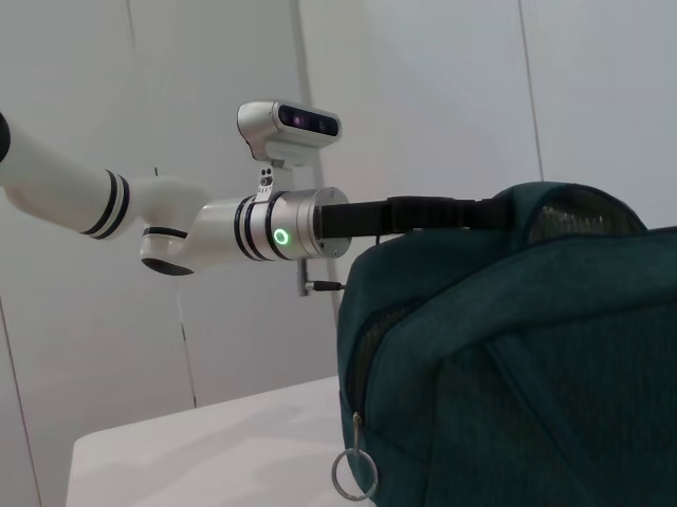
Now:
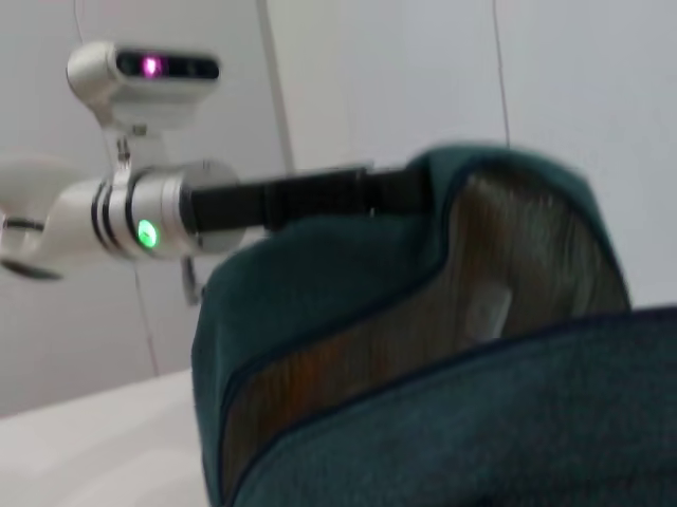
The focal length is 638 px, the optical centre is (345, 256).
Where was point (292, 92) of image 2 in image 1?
[334, 160]
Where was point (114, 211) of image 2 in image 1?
[256, 221]
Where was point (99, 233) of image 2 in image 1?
[239, 238]
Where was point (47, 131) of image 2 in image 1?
hidden
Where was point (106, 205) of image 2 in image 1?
[247, 217]
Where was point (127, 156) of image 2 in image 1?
[269, 182]
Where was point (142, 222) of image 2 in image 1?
[277, 230]
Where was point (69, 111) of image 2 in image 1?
[134, 176]
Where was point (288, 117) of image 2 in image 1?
[329, 183]
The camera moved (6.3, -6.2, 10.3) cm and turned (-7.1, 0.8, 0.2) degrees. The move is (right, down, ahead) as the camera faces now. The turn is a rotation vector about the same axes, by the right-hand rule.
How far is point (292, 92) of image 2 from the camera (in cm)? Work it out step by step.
In image 1: (334, 160)
Lens distortion: small
Without the rotation = (334, 160) rotated by (7.1, -0.8, -0.2) degrees = (324, 77)
Shift in x = 324 - 292 = 32 px
Pixels from centre = 324 - 345 = -21 px
Depth = (focal length * move right - pixels from centre * move ahead) / shift = (638 * 6.3 - (-21) * 10.3) / 32 = (4019.4 - (-216.3)) / 32 = 4235.7 / 32 = 132.4 cm
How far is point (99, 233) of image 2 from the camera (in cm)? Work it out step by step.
In image 1: (239, 238)
Lens distortion: small
Without the rotation = (239, 238) rotated by (7.1, -0.8, -0.2) degrees = (228, 158)
Shift in x = 228 - 99 = 129 px
Pixels from centre = 228 - 345 = -117 px
Depth = (focal length * move right - pixels from centre * move ahead) / shift = (638 * 6.3 - (-117) * 10.3) / 129 = (4019.4 - (-1205.1)) / 129 = 5224.5 / 129 = 40.5 cm
